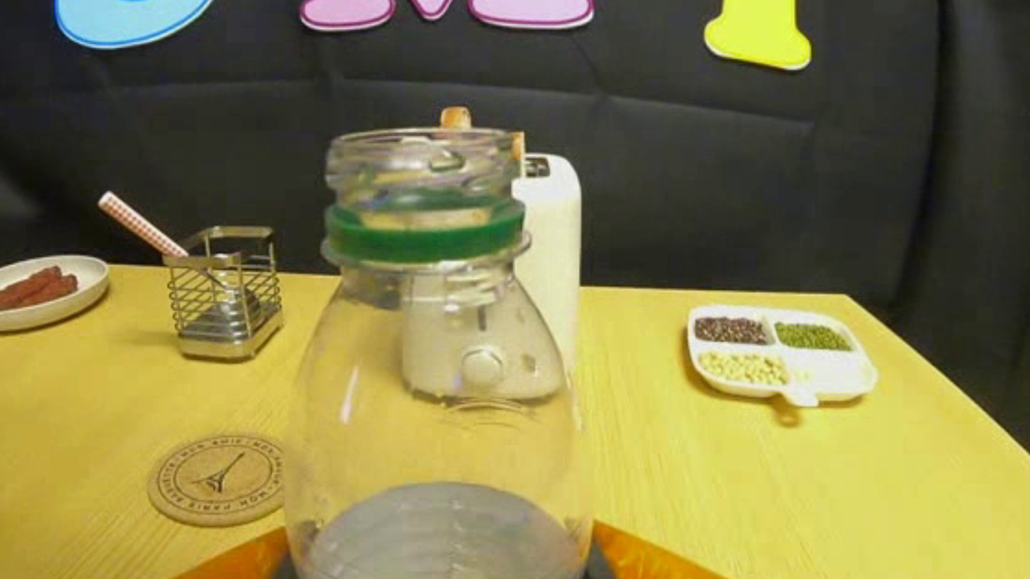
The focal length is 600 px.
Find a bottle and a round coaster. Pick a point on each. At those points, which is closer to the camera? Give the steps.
Bottle: pixel (436, 499), depth ≈ 9.3 cm
Round coaster: pixel (216, 486), depth ≈ 31.4 cm
Compare the depths: 9.3 < 31.4
Closer to the camera: bottle
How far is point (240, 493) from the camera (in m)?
0.31
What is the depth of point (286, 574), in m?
0.12
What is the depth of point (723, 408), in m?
0.39
